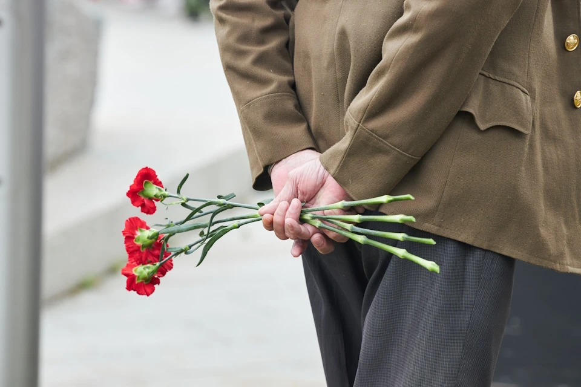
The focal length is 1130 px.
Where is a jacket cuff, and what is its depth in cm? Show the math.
Position in the image: (273, 133)
Endpoints: (257, 189), (284, 92)
Span in the image = √((284 − 257)² + (189 − 92)²) = 101 px
Real span ≈ 14.6 cm
Distance = focal length × real span ÷ span in the image = 1130 × 14.6 ÷ 101 = 163.3 cm
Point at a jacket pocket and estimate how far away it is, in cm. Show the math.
Position in the image: (499, 104)
Endpoints: (469, 92), (532, 117)
Span in the image = √((532 − 469)² + (117 − 92)²) = 68 px
Real span ≈ 8.8 cm
Distance = focal length × real span ÷ span in the image = 1130 × 8.8 ÷ 68 = 146.2 cm
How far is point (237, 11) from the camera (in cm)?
170.0
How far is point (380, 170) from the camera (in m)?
1.483
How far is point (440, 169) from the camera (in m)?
1.483
